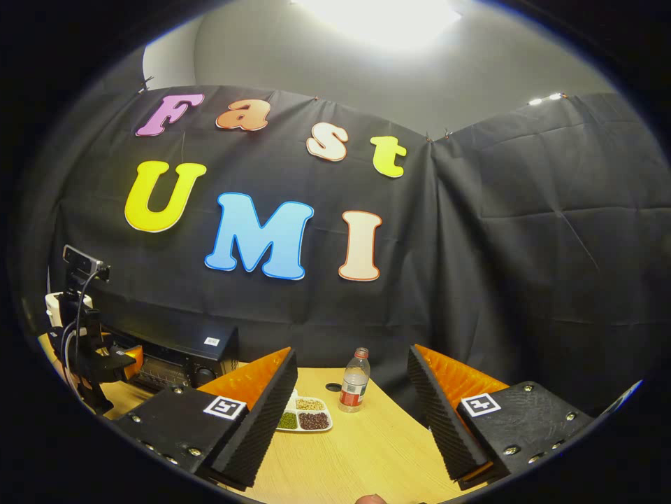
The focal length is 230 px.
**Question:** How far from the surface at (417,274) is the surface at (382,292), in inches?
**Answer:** 7.3 in

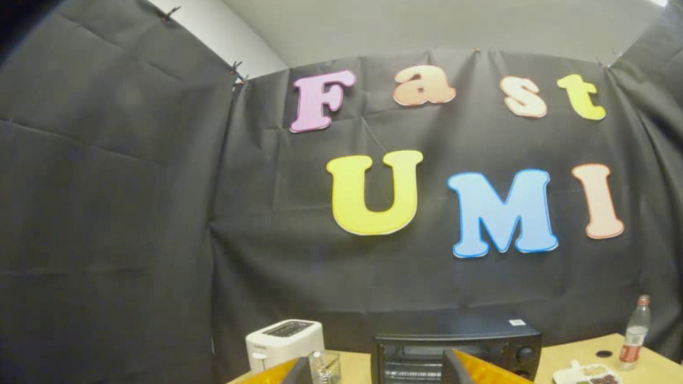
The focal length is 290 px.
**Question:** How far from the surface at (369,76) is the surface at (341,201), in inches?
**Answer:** 27.3 in

